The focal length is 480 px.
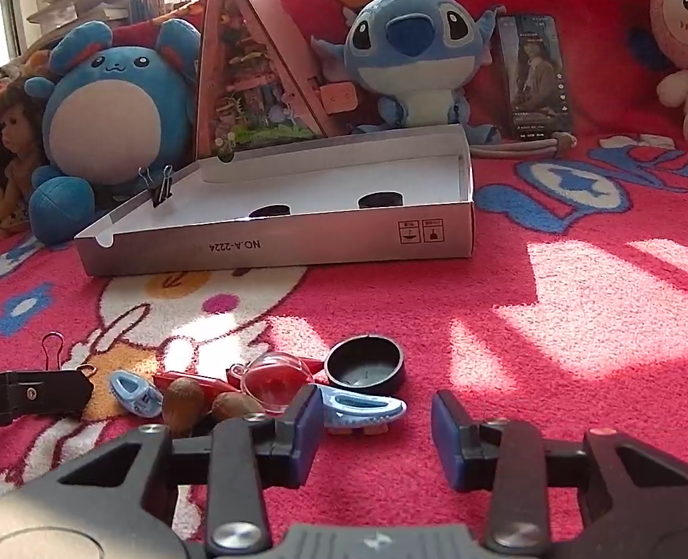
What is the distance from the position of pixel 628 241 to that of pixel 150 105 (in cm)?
50.5

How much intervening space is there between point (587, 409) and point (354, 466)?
3.57 inches

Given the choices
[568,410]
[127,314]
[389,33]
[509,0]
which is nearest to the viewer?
[568,410]

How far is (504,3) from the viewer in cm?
49.9

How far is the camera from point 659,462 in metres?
0.068

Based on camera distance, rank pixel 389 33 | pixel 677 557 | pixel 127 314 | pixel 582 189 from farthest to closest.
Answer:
1. pixel 389 33
2. pixel 582 189
3. pixel 127 314
4. pixel 677 557

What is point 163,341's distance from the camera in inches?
10.16

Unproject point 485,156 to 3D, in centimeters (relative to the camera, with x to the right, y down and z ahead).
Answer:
(14.1, -12.4, 46.2)

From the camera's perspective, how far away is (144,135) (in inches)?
20.19

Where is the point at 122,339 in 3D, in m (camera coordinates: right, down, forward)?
(-0.133, 0.036, 0.267)

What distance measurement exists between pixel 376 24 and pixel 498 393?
1.321 ft

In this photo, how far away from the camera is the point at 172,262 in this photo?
1.086 feet

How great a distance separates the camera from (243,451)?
0.085m

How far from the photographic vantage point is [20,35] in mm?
784

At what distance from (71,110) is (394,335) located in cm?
48.7

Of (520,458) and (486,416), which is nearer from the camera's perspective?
(520,458)

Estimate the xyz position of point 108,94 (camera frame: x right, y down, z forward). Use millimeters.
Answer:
(-279, -214, 486)

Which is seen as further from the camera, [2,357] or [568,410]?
[2,357]

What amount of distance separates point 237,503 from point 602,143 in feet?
1.696

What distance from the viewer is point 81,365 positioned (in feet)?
0.818

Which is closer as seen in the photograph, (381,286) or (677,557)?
(677,557)

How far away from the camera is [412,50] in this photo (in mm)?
440

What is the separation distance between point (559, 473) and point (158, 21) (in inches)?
26.11
